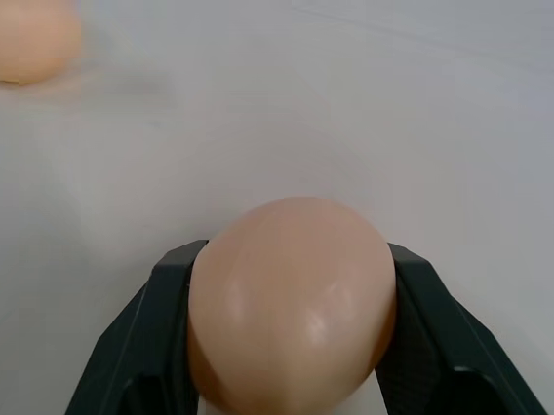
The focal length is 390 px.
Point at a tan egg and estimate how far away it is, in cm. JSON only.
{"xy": [293, 298], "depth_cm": 6.2}
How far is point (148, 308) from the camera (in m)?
0.064
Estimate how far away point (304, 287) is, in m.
0.063
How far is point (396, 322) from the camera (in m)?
0.072
